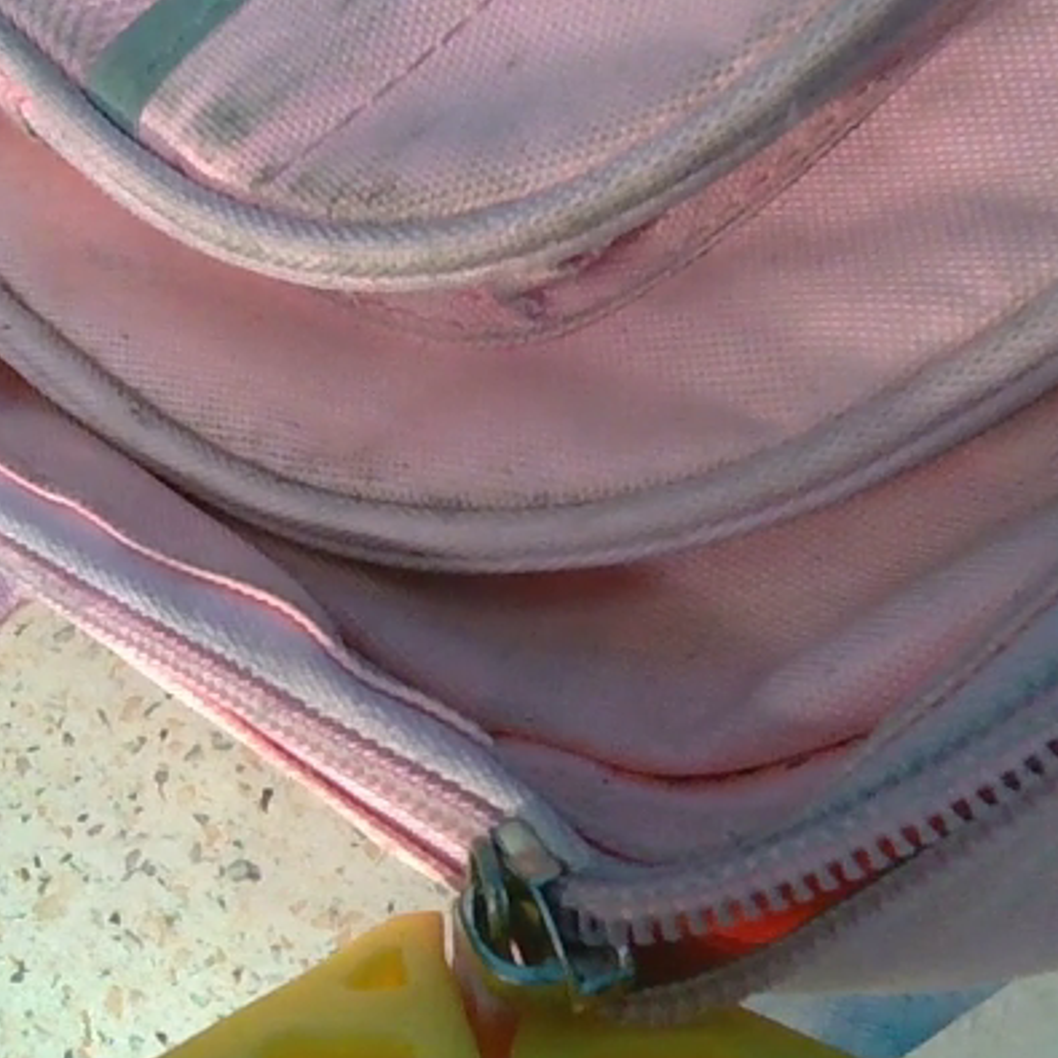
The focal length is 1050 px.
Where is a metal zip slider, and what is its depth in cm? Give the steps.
Location: (531, 957)
Edge pixels: (472, 858), (588, 1005)
Span in the image = √((588 - 472)² + (1005 - 858)²) = 187 px
Actual span ≈ 1.4 cm
Distance = focal length × actual span / span in the image = 1050 × 1.4 / 187 = 7.9 cm
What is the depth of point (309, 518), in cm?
10.9
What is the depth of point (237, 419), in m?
0.112
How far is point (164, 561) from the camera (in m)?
0.099
